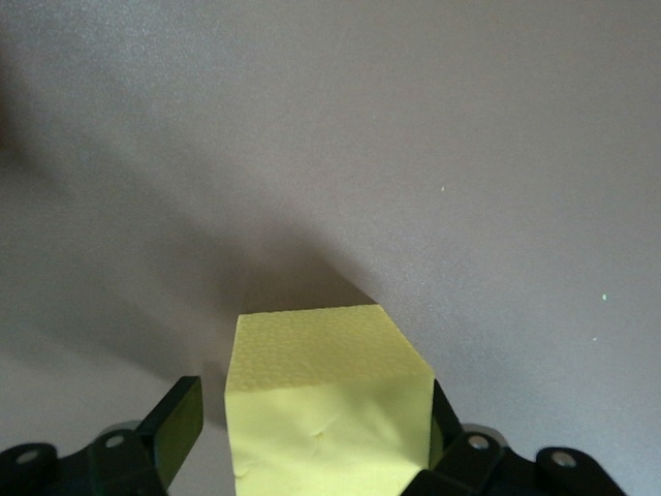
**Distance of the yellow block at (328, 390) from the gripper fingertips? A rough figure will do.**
Approximately 6 centimetres.

